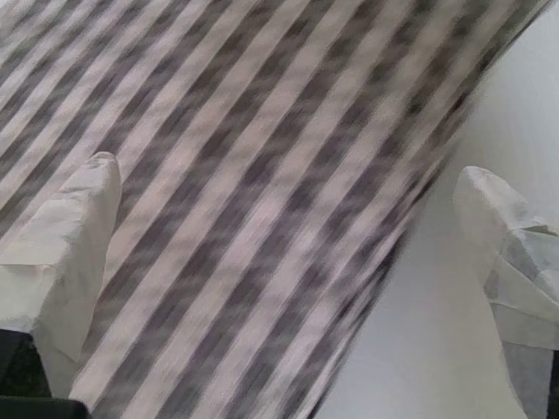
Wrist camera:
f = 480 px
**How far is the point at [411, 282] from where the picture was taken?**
about 27.0 centimeters

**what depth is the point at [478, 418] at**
about 23.5 centimeters

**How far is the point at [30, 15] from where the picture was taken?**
about 24.9 centimeters

